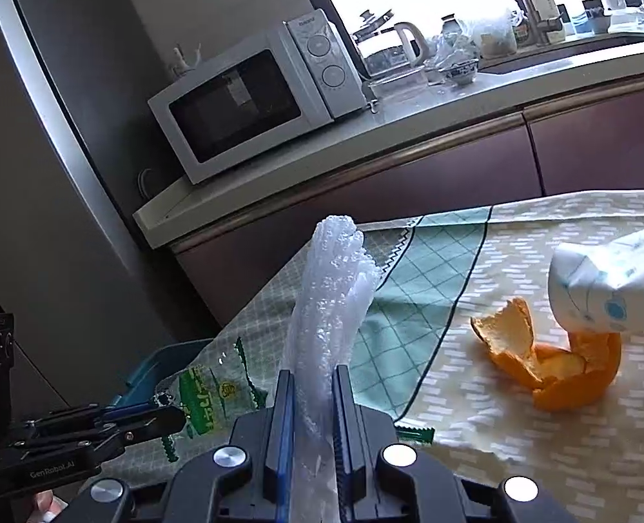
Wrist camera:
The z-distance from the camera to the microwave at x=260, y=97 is 0.793 m.
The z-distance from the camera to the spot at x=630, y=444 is 0.139 m.
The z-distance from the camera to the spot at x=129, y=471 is 0.270 m.
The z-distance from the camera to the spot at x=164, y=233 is 0.736 m.
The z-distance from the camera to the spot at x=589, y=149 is 0.588 m.
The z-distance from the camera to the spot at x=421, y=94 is 0.744 m.
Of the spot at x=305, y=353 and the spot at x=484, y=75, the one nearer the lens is the spot at x=305, y=353.
